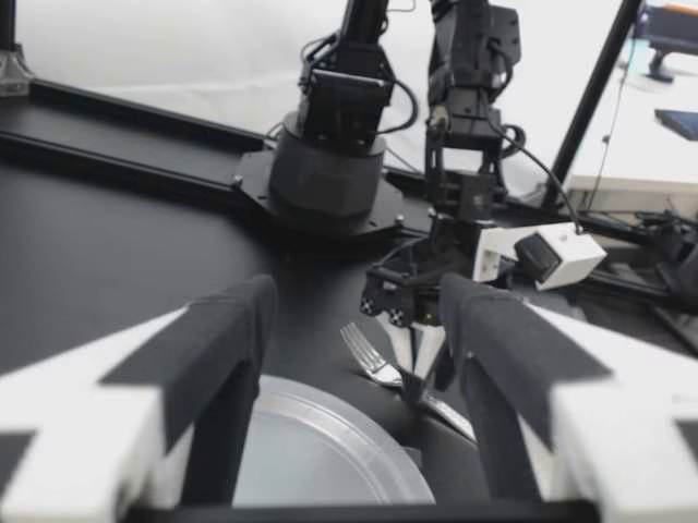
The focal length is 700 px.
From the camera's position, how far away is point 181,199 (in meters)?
0.754

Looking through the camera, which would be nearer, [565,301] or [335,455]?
[335,455]

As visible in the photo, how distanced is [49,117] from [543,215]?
0.646m

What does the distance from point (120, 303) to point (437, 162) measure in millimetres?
290

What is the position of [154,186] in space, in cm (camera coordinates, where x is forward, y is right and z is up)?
(76.1, -23.7, 7.8)

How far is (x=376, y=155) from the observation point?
0.741 meters

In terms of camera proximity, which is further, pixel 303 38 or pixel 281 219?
pixel 303 38

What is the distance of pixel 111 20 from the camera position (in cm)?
93.8

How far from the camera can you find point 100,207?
0.703 meters

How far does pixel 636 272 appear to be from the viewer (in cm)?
88.0

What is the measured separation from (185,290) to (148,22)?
50.9 cm

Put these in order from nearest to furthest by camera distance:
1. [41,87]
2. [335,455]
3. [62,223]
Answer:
1. [335,455]
2. [62,223]
3. [41,87]

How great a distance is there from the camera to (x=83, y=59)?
95.1 cm

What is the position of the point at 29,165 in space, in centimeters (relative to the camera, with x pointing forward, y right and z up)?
(73.8, -36.2, 9.9)

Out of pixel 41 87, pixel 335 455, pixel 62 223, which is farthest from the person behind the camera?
pixel 41 87

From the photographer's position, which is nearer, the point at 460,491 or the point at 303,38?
the point at 460,491

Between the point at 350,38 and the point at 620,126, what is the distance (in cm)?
96.0

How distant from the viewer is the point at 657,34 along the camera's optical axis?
175.3 cm

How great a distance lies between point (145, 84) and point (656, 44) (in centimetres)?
133.9

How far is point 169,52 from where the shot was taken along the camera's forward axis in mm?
989

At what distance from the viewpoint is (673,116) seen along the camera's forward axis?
5.256ft

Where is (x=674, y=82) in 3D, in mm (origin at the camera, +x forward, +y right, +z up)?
(2007, 877, 509)

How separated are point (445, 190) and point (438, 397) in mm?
188
